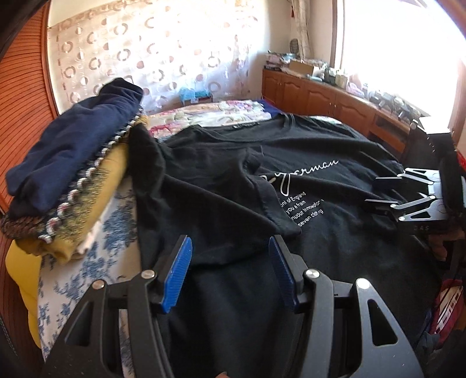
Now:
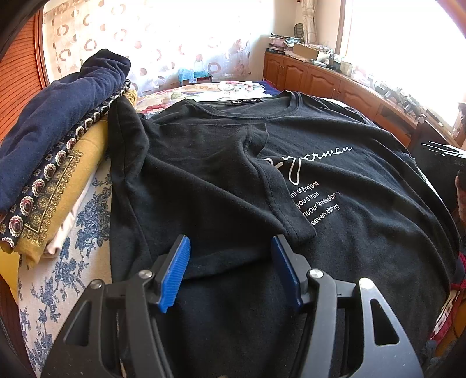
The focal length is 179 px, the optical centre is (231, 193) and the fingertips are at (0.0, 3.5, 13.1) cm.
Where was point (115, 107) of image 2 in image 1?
[134, 132]
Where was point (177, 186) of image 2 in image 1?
[192, 199]
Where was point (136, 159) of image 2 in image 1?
[156, 177]
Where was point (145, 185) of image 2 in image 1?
[165, 198]
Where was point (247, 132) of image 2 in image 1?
[246, 154]
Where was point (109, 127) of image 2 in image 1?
[129, 149]
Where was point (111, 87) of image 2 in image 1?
[129, 114]
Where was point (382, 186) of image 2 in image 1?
[365, 193]
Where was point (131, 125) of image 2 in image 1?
[150, 149]
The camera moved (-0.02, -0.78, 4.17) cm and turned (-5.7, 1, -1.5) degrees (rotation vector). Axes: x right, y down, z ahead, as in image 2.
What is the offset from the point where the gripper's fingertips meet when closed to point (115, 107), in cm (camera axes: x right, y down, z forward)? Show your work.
Match in image 1: (134, 132)
Lens distortion: too large to triangulate
Estimated depth ≈ 16.3 cm
Right of the camera ≈ -13.9 cm
Down from the camera ≈ -10.3 cm
Offset = (right, down, depth) - fingertips = (-13.9, -10.3, 16.3) - (0.0, 3.5, 13.1) = (-13.9, -13.8, 3.2) cm
Would closing now pinch that exact spot? no
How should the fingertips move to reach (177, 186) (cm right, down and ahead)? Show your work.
Match in image 1: (192, 199)
Lens distortion: small
With the camera's turn undone = (192, 199) rotated by (5.7, -1, 1.5) degrees = (189, 180)
Parallax in x = 189 - 177 = 12 px
Pixels from centre = 189 - 231 = -42 px
Depth = (focal length × move right - pixels from centre × move ahead) / parallax = (179 × (-0.02) - (-42) × 4.17) / 12 = (-3.58 - (-175.14)) / 12 = 171.56 / 12 = 14.3 cm
Right of the camera = (x - centre x) × depth / focal length = (177 - 231) × 14.3 / 179 = -4.3 cm
Down from the camera = (y - centre y) × depth / focal length = (186 - 193) × 14.3 / 179 = -0.6 cm
Offset = (right, down, depth) - fingertips = (-4.3, -0.6, 14.3) - (0.0, 3.5, 13.1) = (-4.3, -4.1, 1.2) cm
Would closing now pinch that exact spot? no
